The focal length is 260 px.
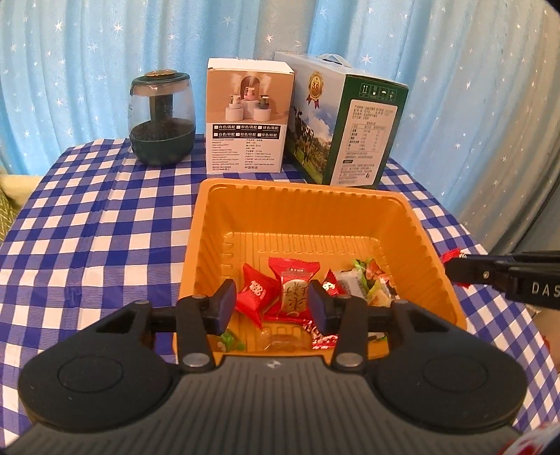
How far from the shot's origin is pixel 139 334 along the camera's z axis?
6.8 centimetres

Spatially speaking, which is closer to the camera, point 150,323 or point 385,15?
point 150,323

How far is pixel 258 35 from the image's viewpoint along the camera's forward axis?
0.475 metres

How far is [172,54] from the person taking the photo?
0.534m

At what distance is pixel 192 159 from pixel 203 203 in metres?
0.232

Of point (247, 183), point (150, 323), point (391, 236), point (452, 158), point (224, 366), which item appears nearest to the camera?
point (224, 366)

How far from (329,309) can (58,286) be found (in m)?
0.311

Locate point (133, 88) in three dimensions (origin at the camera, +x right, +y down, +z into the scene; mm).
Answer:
(-230, -221, 347)

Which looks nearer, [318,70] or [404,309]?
[404,309]

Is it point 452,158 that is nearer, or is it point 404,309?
point 404,309

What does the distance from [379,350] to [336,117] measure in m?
0.295

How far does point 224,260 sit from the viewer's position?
297 millimetres

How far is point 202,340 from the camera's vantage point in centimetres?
6.9

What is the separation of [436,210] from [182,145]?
489 millimetres

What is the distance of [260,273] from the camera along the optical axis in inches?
10.65

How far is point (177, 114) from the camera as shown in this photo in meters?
0.415

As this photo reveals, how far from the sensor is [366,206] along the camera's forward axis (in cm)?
33.2

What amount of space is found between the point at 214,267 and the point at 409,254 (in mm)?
234

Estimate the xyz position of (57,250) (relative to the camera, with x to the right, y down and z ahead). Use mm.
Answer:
(-291, 39, 262)

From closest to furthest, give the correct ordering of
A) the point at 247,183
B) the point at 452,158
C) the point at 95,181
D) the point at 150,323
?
the point at 150,323
the point at 247,183
the point at 95,181
the point at 452,158

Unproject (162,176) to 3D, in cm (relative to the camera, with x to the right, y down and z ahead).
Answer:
(-18.9, -7.7, 41.6)

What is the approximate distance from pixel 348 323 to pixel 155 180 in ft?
1.346

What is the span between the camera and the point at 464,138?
2.165 feet
